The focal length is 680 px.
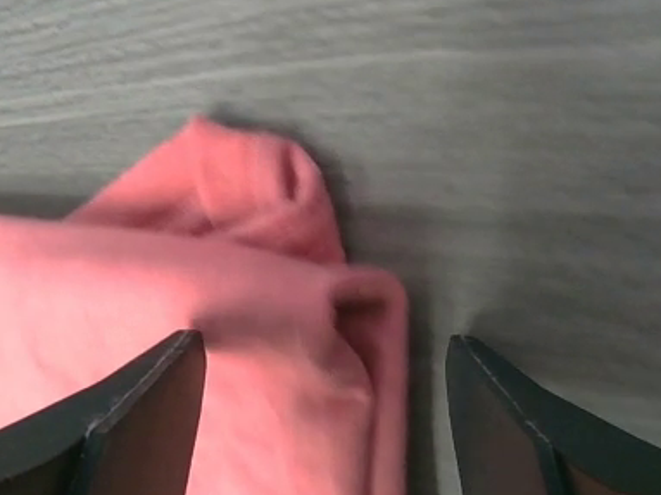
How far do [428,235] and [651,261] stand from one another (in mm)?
46

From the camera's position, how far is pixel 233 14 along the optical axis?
167 mm

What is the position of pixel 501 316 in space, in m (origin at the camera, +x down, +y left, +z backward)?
(0.015, -0.036, -0.144)

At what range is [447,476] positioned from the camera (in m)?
0.160

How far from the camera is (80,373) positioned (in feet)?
0.627

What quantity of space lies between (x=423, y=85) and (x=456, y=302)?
0.155 feet

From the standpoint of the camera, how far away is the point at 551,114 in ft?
0.425

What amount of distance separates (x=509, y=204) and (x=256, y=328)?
60 millimetres

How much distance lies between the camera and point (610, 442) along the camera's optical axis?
85 millimetres

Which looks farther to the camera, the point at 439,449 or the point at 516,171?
the point at 439,449

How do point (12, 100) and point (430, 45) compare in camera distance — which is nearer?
point (430, 45)

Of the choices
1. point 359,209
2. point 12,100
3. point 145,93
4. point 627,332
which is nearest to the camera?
point 627,332

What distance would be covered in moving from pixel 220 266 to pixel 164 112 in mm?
57

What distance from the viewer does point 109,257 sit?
0.174 metres

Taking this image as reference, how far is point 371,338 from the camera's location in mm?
146

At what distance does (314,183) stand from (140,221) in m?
0.061

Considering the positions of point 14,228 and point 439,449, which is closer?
point 439,449

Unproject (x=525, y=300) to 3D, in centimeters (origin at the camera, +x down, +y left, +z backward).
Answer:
(1.1, -4.1, -14.0)

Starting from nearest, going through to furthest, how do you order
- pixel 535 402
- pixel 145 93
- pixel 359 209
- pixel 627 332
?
pixel 535 402
pixel 627 332
pixel 359 209
pixel 145 93

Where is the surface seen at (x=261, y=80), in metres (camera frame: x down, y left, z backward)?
(-0.041, 0.017, -0.167)

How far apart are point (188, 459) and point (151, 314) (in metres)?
0.044

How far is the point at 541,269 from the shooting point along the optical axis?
13.7 cm

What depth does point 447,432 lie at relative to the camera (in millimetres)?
157
